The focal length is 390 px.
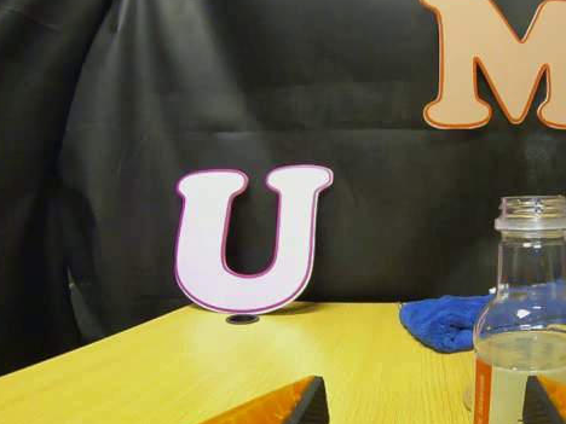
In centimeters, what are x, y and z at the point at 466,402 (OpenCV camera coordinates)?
(13.6, 18.3, 25.7)

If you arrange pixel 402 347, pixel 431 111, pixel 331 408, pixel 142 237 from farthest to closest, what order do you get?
pixel 142 237, pixel 431 111, pixel 402 347, pixel 331 408

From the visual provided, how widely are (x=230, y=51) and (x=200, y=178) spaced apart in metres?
0.277

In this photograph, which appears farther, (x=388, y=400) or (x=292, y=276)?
(x=292, y=276)

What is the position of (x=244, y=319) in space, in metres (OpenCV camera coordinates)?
(-0.070, 0.191, 0.603)

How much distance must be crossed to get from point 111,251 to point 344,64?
61.4cm

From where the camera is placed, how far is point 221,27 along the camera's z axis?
705 mm

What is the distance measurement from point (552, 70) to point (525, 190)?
0.836 ft

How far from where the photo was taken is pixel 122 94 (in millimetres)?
769

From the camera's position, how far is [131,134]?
2.480 feet

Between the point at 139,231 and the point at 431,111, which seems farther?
the point at 139,231

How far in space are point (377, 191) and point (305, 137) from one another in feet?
0.547

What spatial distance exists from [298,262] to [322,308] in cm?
10.3

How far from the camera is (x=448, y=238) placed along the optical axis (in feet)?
1.938

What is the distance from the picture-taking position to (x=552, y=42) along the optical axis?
50.3cm

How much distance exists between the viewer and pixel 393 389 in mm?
311

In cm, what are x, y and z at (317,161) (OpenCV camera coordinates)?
(5.7, -9.8, 66.0)

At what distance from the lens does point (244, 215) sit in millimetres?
701

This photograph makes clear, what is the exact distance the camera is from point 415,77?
0.587 m

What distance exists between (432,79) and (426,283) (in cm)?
39.7

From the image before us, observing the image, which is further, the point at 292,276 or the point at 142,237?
the point at 142,237

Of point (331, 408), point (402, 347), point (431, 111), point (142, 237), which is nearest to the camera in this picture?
point (331, 408)

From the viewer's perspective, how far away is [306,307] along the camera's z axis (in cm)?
66.2
